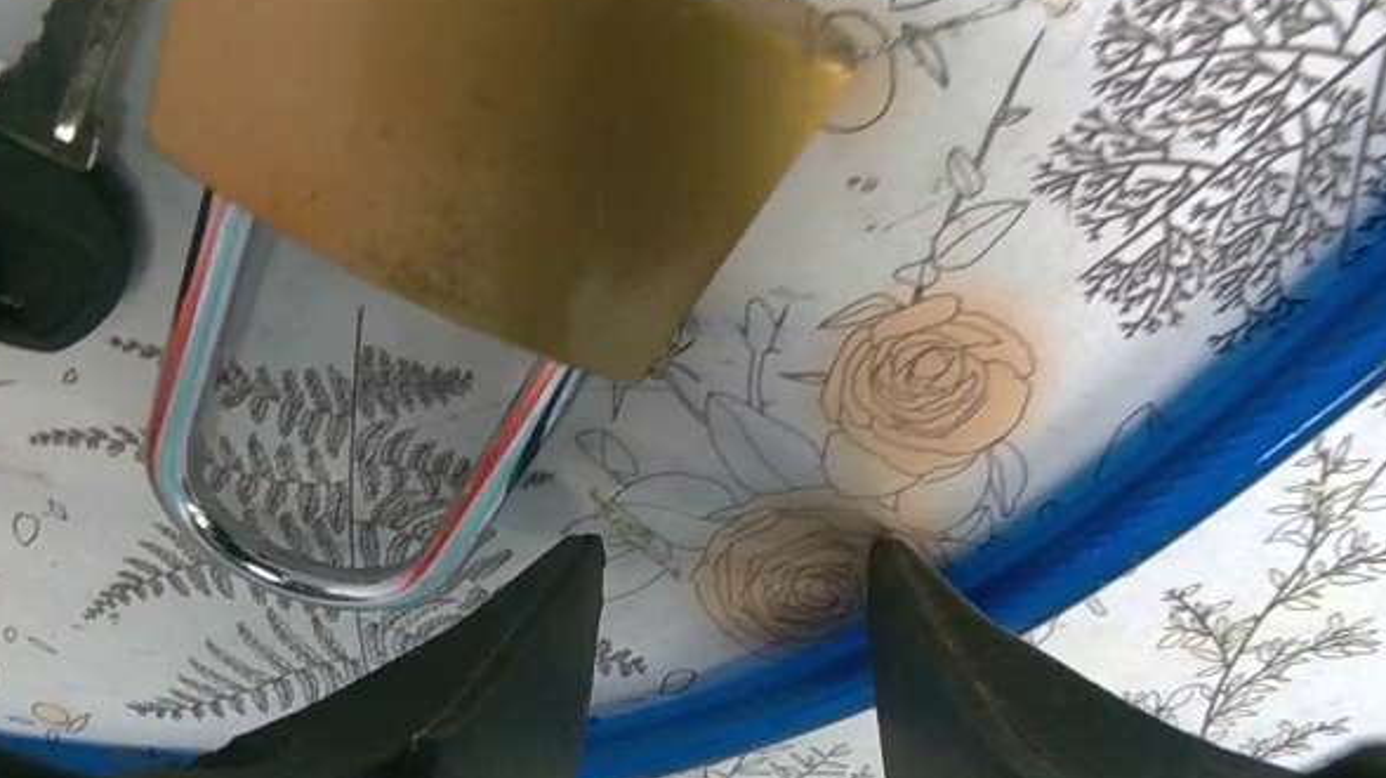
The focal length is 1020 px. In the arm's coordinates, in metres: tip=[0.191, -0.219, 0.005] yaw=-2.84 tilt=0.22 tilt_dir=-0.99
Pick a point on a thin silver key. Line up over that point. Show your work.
Thin silver key: at (41, 104)
Going straight down, the gripper lands at: (736, 544)
Error right in the image ≈ -0.073 m
Error up in the image ≈ 0.067 m
Image right, in the arm's axes = (cos(yaw), sin(yaw)) = (cos(-2.84), sin(-2.84)) = (-0.955, -0.297)
Image up, in the arm's axes = (-sin(yaw), cos(yaw)) = (0.297, -0.955)
Move = error right × image right + error up × image up = -0.073 × (-0.955, -0.297) + 0.067 × (0.297, -0.955) = (0.090, -0.042) m
New position = tip + move = (0.191, -0.219) + (0.090, -0.042) = (0.281, -0.261) m
Distance to move = √(0.090² + (-0.042)²) = 0.099 m
Already lined up (within 0.02 m)? 0.099 ≥ 0.02, so no
